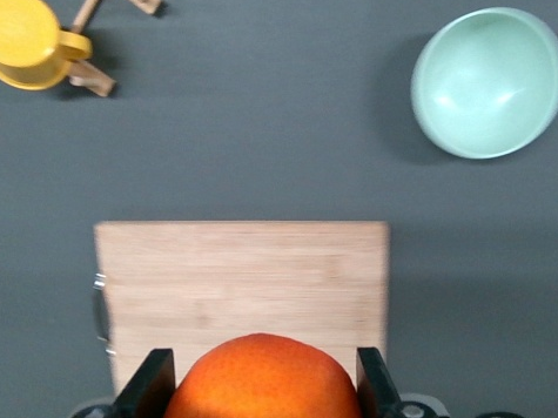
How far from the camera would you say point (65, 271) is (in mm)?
563

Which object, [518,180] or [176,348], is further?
[176,348]

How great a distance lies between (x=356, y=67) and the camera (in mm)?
478

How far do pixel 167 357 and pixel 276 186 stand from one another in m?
0.370

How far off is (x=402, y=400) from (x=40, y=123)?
0.528 m

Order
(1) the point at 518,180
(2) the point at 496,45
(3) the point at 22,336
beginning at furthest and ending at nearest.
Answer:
(3) the point at 22,336
(1) the point at 518,180
(2) the point at 496,45

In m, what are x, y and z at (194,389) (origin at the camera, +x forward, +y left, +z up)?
(0.131, 0.024, -0.052)

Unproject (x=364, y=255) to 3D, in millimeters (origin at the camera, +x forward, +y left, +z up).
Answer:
(505, -96, -52)

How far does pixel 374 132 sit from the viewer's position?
0.491 metres

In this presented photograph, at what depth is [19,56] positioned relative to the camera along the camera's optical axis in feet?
1.312

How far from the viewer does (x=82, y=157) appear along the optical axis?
1.735ft

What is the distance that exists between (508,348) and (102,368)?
0.504m

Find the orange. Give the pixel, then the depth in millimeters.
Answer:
(259, 411), 119 millimeters

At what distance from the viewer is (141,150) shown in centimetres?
52.0

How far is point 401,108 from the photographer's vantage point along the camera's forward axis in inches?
19.00

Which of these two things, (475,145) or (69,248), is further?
(69,248)

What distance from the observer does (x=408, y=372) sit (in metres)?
0.547

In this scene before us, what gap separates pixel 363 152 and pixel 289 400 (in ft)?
1.318
